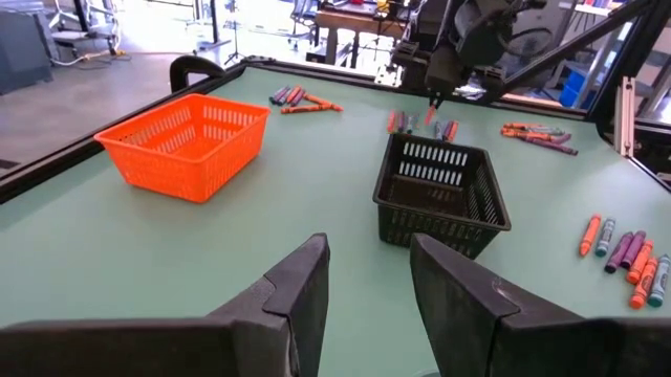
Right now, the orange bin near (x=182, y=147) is 16.0in from the gripper tips.
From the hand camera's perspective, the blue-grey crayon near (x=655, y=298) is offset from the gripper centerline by 5.7in down.
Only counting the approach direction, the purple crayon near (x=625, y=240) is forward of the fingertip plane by 9.6in.
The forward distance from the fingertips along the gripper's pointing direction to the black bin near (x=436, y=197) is 11.8in.
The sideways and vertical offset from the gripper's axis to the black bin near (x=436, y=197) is 4.3in right and 3.8in down.
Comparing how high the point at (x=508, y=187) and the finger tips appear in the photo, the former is higher.
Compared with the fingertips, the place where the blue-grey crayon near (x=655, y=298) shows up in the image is lower.
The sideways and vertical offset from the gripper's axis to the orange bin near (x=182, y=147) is 8.5in left and 1.7in down.
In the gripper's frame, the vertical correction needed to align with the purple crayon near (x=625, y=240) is 5.1in down.
